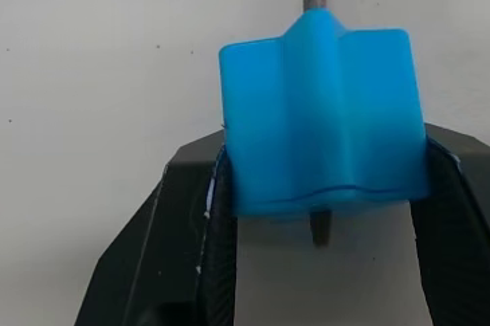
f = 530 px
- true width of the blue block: 3.1 cm
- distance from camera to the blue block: 7.8 cm
